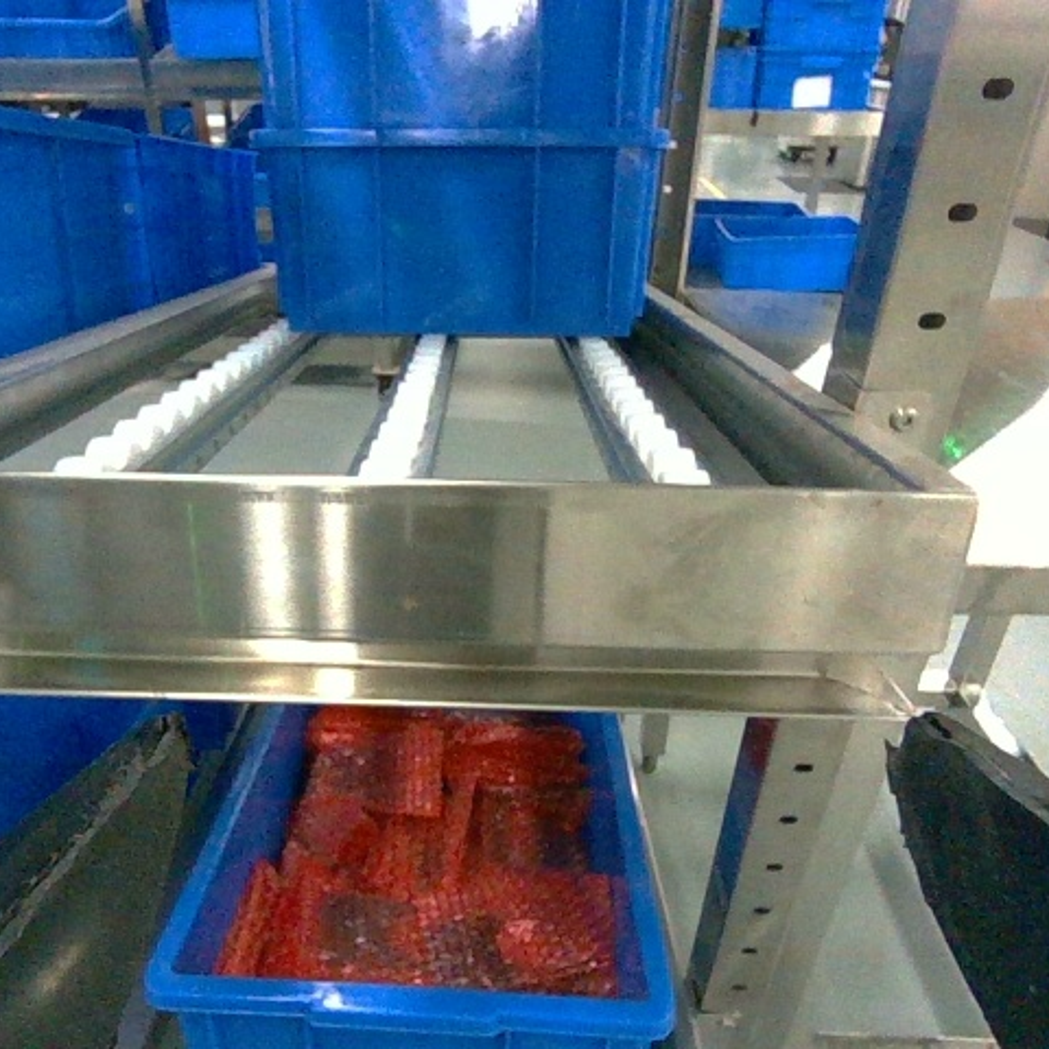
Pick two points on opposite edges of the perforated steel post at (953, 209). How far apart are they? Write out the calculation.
Real size ~ 6.4 cm
Opposite edges: (870, 183), (1010, 227)
Apparent size = sqrt((1010 - 870)**2 + (227 - 183)**2) = 147 px
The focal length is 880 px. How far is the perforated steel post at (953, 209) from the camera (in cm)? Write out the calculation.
Depth = focal length * real size / apparent size = 880 * 6.4 / 147 = 38.3 cm
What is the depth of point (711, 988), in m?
0.700
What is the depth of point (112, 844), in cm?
7.9
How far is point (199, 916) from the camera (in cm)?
64.1
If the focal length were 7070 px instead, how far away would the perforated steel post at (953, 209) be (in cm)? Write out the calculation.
Depth = focal length * real size / apparent size = 7070 * 6.4 / 147 = 307.8 cm
